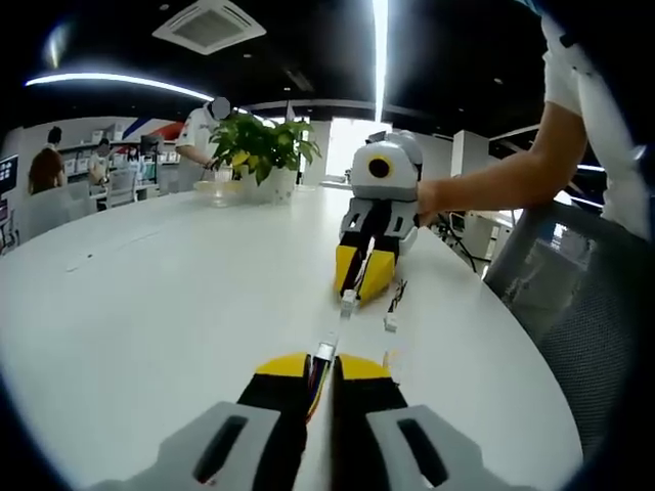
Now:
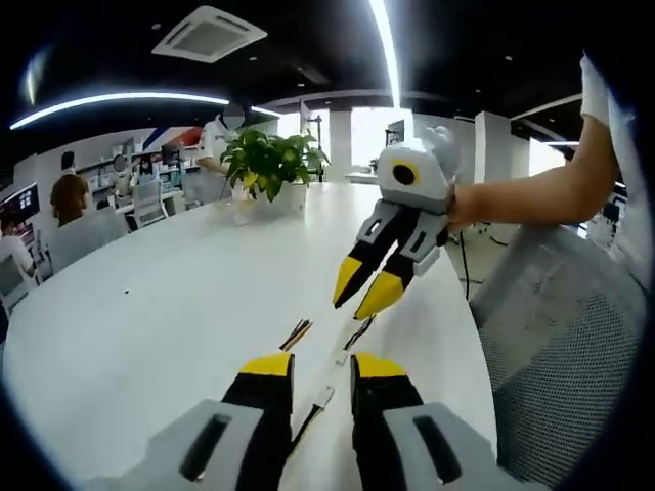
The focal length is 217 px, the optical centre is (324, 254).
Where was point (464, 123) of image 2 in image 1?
[442, 141]
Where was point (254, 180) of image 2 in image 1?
[243, 160]
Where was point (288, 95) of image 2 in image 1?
[272, 99]
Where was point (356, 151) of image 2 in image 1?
[331, 162]
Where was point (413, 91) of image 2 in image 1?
[397, 106]
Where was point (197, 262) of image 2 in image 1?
[176, 233]
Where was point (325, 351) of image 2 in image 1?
[362, 320]
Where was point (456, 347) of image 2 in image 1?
[490, 315]
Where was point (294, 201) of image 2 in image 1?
[281, 187]
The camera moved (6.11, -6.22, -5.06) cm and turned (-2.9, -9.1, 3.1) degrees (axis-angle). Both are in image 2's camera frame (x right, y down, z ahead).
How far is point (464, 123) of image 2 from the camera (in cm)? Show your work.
In image 1: (442, 141)
Lens distortion: too large to triangulate
Depth ≈ 400.6 cm
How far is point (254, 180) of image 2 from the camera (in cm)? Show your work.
In image 1: (243, 160)
Lens distortion: too large to triangulate
Depth ≈ 61.9 cm
